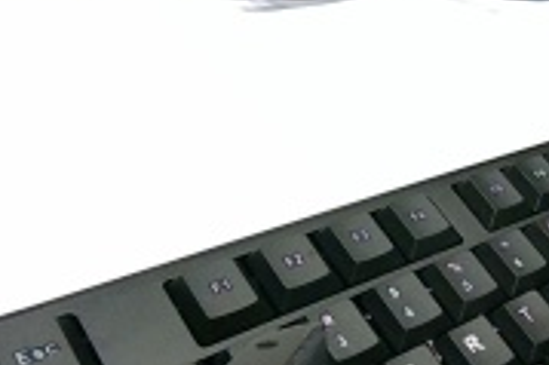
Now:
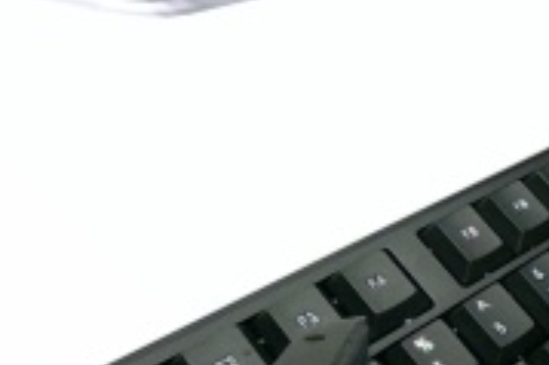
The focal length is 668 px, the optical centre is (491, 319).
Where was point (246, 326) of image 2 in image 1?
[311, 237]
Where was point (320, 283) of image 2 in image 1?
[373, 212]
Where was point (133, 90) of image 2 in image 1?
[220, 64]
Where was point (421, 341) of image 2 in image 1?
[453, 264]
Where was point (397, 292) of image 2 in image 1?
[434, 226]
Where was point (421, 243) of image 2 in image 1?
[455, 194]
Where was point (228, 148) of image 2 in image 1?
[295, 116]
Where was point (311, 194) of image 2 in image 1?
[362, 158]
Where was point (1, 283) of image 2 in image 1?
[108, 197]
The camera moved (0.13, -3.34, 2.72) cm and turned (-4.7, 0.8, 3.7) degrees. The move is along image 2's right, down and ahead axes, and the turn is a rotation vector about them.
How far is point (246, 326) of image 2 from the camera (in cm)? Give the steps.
Same point in image 1: (311, 237)
Lens distortion: small
With the camera's turn undone = (311, 237) rotated by (4.7, -0.8, -3.7) degrees = (292, 193)
Parallax in y = 193 − 326 = -133 px
Pixels from centre = 193 − 319 = -126 px
Depth = (focal length × move down − pixels from centre × move ahead) ÷ parallax = (668 × (-3.34) − (-126) × 2.72) ÷ (-133) = (-2231.12 − (-342.72)) ÷ (-133) = -1888.4 ÷ (-133) = 14.2 cm
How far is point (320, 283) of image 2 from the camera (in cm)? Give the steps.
Same point in image 1: (373, 212)
Lens distortion: small
With the camera's turn undone = (373, 212) rotated by (4.7, -0.8, -3.7) degrees = (353, 163)
Parallax in y = 163 − 283 = -120 px
Pixels from centre = 163 − 319 = -156 px
Depth = (focal length × move down − pixels from centre × move ahead) ÷ parallax = (668 × (-3.34) − (-156) × 2.72) ÷ (-120) = (-2231.12 − (-424.32)) ÷ (-120) = -1806.8 ÷ (-120) = 15.1 cm
